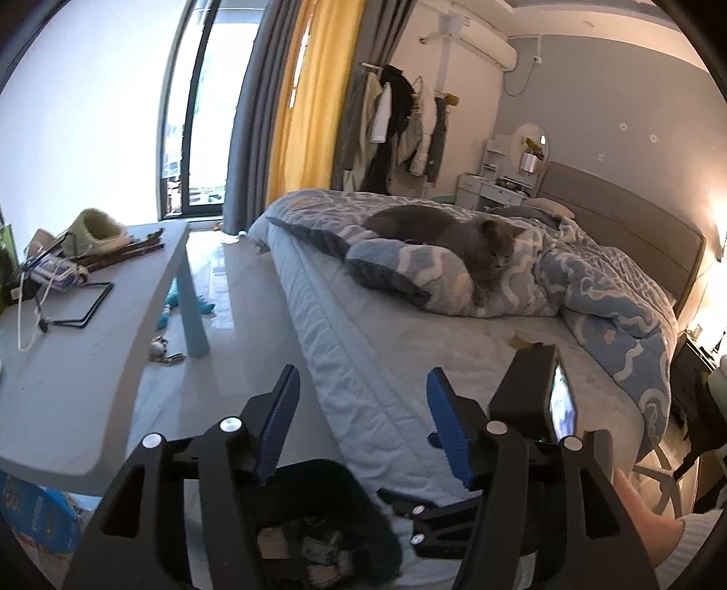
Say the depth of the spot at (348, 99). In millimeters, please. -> Looks like 1567 mm.
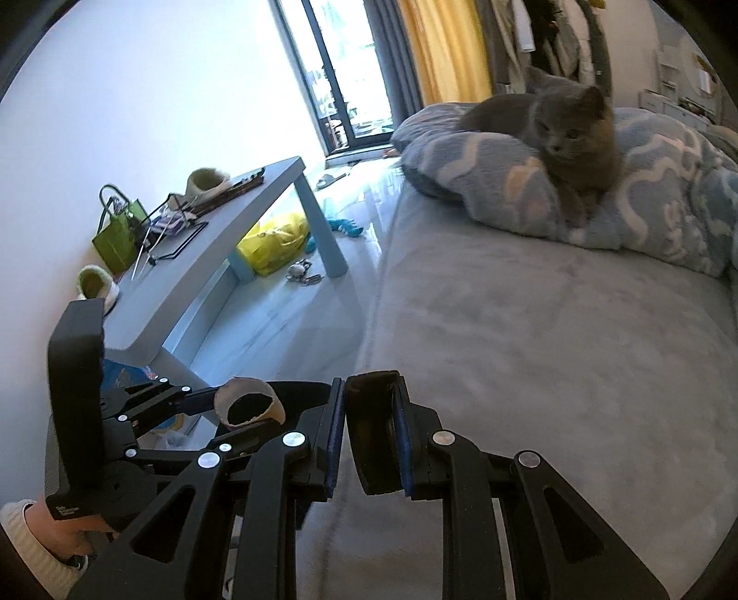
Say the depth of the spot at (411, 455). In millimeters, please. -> Looks like 74 mm.
